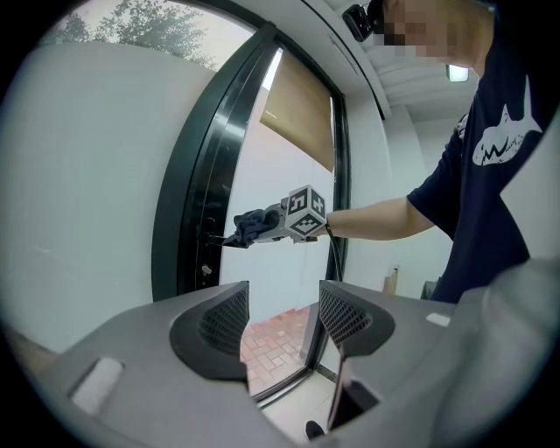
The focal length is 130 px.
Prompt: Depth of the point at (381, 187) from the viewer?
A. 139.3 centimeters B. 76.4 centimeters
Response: B

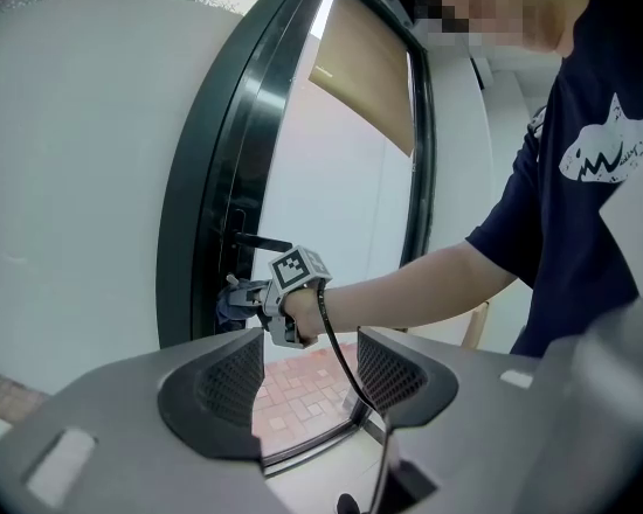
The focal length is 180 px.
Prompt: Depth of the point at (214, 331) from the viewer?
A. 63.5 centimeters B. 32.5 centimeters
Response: B

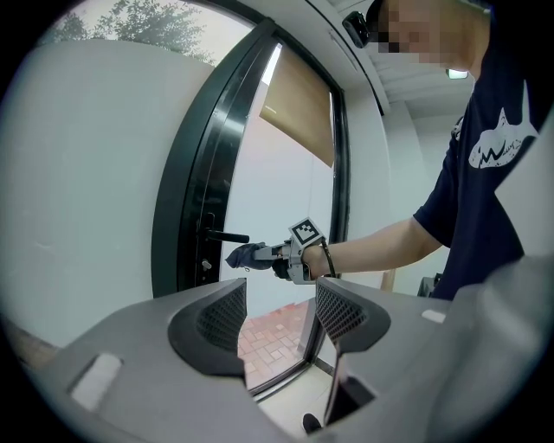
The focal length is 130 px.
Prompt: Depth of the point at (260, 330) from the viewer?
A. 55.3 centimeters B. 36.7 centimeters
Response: A

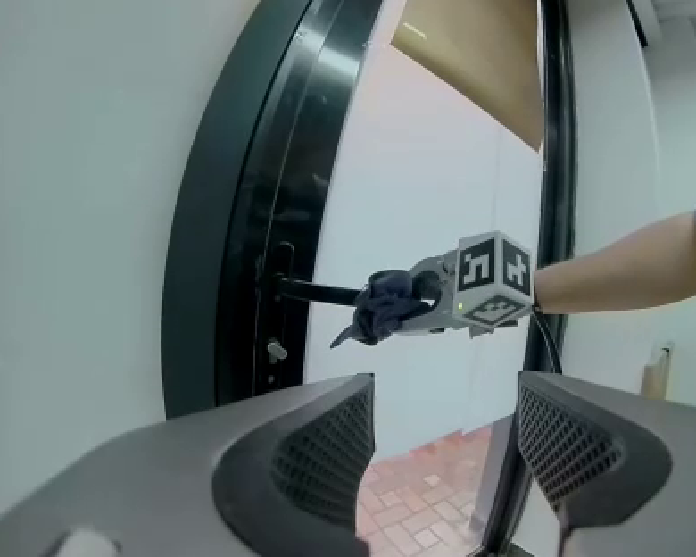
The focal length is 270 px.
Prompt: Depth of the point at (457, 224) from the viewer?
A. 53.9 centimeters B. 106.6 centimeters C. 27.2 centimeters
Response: A

